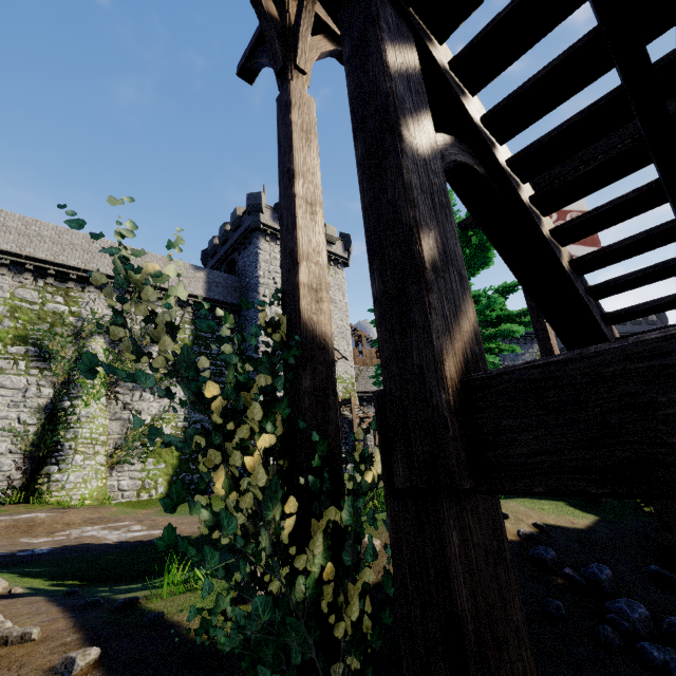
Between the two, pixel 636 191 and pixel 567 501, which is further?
pixel 567 501

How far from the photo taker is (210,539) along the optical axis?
1009 cm

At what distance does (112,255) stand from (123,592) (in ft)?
16.5

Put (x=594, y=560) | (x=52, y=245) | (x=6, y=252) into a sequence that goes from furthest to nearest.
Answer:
(x=52, y=245), (x=6, y=252), (x=594, y=560)

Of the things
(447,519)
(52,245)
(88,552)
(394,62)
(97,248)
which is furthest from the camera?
(97,248)

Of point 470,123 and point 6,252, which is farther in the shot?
point 6,252

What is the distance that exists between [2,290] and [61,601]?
70.8 feet

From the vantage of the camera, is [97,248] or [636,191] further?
[97,248]

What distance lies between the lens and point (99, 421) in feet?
62.5

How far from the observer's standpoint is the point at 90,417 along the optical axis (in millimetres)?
18719

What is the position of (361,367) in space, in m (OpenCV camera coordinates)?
(2.39, 2.92, 33.94)

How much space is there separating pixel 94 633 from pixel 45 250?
24027 millimetres

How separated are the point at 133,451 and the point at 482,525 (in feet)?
78.4

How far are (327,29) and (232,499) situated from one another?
5493mm

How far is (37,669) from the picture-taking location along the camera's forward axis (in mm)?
2545

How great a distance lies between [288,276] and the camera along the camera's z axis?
9.15 feet

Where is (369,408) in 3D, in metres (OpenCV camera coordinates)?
(3.07, 6.93, 33.34)

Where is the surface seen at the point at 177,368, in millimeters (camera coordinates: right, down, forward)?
(-996, 187, 2104)

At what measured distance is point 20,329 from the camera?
61.1 ft

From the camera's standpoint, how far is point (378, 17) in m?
1.81

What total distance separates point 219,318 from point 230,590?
81.2 feet

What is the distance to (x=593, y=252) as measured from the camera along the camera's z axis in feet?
9.71

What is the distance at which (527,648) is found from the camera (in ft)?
3.92
